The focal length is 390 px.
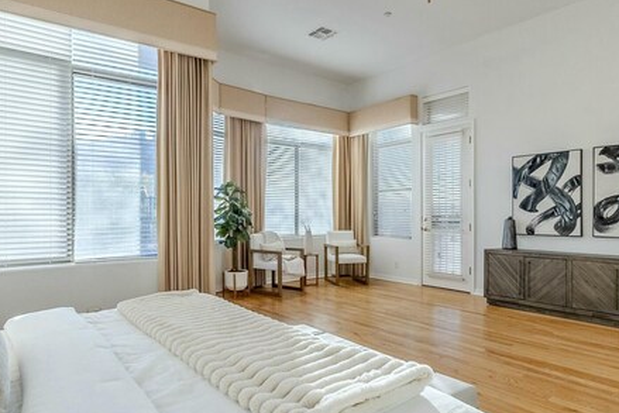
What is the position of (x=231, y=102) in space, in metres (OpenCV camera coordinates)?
(-1.11, -1.48, 5.54)

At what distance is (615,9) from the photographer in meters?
4.32

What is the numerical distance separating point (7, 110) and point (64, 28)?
855 millimetres

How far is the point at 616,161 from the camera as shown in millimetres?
4296

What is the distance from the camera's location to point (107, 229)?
3502mm

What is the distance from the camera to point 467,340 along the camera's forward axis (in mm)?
3569

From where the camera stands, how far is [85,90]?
11.2ft

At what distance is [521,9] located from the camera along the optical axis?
470cm

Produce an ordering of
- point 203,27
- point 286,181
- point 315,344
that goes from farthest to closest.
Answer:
point 286,181 > point 203,27 > point 315,344

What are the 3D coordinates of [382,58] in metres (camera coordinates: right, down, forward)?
(1.13, -2.31, 6.17)

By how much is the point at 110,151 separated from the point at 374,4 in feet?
10.8

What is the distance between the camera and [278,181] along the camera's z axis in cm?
643

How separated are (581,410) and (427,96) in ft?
15.6

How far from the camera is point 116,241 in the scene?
3538mm

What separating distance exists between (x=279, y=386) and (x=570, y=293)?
4.28m

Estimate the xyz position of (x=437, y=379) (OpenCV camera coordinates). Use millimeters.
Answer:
(557, 759, 1749)

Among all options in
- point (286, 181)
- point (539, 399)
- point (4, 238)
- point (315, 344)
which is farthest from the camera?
point (286, 181)

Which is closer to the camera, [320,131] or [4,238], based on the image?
[4,238]

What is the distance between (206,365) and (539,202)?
4758 mm

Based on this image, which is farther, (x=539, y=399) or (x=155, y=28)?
(x=155, y=28)

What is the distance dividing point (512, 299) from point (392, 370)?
4082mm

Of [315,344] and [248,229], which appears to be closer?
[315,344]

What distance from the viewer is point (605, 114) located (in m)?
4.41
